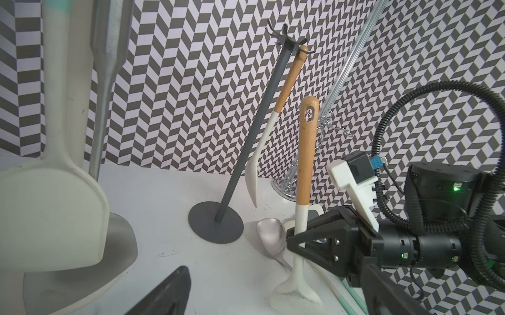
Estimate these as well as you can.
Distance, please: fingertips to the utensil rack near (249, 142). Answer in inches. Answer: 12 in
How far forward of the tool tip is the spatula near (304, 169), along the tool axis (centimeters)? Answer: 13 cm
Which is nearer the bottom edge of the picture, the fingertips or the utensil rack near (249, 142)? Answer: the fingertips
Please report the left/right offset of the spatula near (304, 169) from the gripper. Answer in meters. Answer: right: 0.05 m
